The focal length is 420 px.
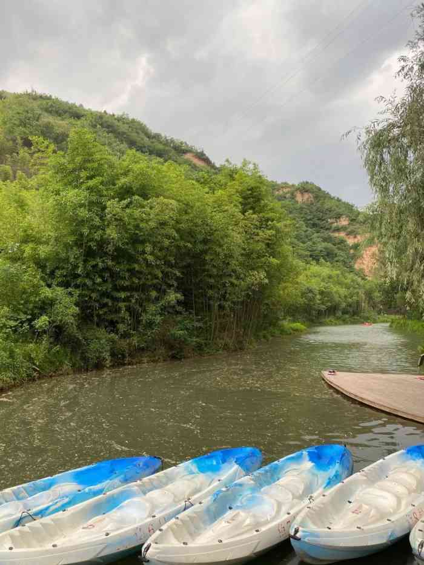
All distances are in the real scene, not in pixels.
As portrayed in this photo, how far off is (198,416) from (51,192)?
408 inches

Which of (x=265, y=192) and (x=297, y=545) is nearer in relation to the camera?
(x=297, y=545)

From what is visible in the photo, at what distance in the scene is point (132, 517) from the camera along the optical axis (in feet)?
13.6

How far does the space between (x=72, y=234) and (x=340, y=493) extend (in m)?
12.7

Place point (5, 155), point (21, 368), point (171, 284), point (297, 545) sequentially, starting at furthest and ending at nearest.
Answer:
point (5, 155) → point (171, 284) → point (21, 368) → point (297, 545)

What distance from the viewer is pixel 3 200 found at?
16219mm

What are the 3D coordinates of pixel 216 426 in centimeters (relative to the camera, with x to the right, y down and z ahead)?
(9, 288, 835)

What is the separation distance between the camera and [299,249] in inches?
2766

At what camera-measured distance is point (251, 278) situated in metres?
19.6

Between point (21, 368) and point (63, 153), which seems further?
point (63, 153)

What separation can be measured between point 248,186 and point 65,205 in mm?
10767

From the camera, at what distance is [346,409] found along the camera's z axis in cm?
934

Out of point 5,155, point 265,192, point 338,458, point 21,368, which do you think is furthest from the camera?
point 5,155

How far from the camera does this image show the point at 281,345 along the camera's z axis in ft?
78.4

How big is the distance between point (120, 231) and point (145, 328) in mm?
4006

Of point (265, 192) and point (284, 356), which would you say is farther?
point (265, 192)

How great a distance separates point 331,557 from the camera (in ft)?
11.7

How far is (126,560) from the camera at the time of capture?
3.92m

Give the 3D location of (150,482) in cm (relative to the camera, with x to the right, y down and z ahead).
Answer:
(-73, 237, 494)

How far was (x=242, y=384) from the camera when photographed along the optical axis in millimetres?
12445

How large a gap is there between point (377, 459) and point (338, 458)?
4.49 ft

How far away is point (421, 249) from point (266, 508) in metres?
5.26

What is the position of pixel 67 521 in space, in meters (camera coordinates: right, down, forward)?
(-1.40, 2.31, 4.05)
